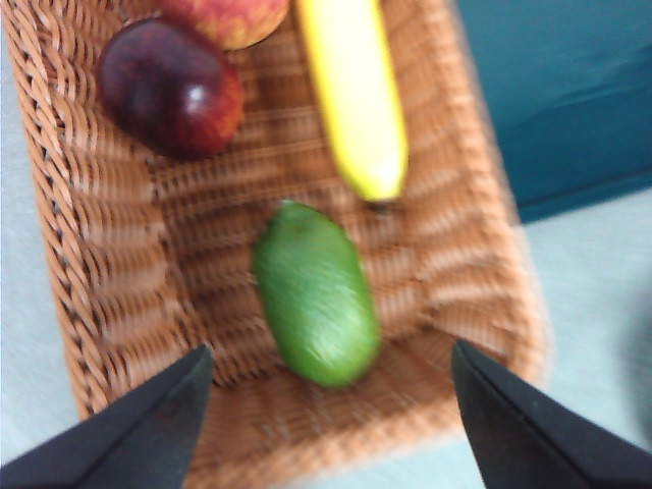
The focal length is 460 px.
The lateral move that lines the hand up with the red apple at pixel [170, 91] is 0.07 m to the left.
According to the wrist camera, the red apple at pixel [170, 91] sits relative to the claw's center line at 0.06 m up.
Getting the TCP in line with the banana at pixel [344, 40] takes 0.00 m to the right and 0.09 m up.
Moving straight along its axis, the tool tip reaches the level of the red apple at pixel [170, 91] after 0.10 m.
